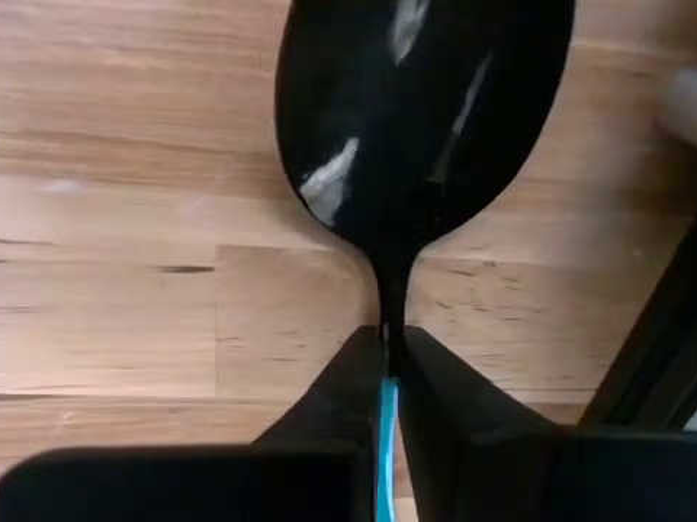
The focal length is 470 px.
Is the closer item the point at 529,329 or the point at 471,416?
the point at 471,416

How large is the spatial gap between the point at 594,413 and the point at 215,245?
114mm

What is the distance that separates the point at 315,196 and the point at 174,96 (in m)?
0.030

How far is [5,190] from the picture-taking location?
0.277ft

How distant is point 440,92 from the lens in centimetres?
8.1

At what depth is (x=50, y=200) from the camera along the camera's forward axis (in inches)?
3.41

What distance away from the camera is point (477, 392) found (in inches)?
2.75

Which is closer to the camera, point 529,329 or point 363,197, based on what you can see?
point 363,197

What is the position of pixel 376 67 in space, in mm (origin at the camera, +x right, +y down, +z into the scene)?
(5, -32, 78)

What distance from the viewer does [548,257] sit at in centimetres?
10.7

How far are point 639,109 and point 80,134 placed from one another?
0.104 metres

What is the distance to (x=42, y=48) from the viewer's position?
0.074 metres

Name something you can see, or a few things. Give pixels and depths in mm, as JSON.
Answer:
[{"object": "spoon", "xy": [426, 100], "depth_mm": 81}]

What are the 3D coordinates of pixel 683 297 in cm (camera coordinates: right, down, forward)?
(7.7, 0.8, 10.8)

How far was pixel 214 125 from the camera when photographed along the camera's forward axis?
0.273ft

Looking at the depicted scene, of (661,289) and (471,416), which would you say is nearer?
(471,416)

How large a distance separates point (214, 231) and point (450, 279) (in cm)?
5.3

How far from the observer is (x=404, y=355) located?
8.8 cm
